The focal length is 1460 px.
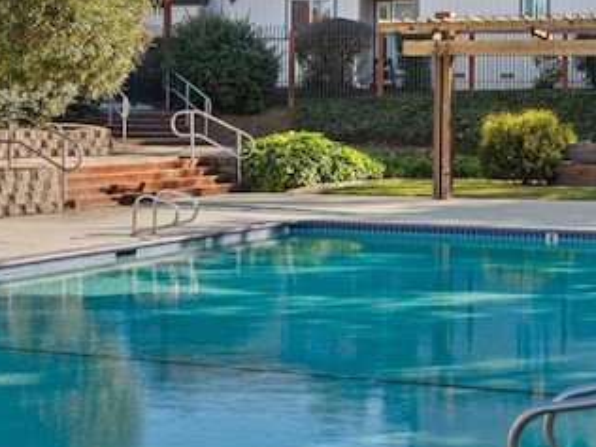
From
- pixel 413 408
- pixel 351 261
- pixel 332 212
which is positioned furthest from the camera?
pixel 332 212

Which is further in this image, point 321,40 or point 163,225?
point 321,40

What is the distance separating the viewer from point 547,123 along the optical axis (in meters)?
25.4

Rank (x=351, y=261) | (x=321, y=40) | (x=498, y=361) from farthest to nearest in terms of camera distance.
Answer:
(x=321, y=40) → (x=351, y=261) → (x=498, y=361)

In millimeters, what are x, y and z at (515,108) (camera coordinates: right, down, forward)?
(4503, -2378, 30115)

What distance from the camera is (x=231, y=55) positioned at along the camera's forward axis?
103 feet

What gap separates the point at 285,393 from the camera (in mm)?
9722

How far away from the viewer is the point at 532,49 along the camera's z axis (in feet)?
75.6

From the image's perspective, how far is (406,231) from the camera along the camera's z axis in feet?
64.4

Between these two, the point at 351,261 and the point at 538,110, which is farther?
the point at 538,110

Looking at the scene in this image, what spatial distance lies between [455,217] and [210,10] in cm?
1726

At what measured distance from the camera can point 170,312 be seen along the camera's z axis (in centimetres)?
1326

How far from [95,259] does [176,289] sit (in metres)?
1.84

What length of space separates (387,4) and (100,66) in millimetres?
20658

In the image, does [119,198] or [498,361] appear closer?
[498,361]

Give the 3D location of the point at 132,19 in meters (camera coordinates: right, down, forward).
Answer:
(-2.30, -2.84, 20.22)

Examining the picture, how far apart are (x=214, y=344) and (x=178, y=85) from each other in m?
20.6

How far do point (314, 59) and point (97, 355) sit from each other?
21.9 m

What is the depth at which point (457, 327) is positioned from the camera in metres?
12.6

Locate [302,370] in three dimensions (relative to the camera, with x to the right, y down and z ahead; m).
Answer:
(0.03, 1.05, 10.53)

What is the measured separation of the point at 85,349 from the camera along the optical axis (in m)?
11.3

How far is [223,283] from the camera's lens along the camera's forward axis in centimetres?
1522

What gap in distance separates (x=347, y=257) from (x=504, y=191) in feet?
24.2
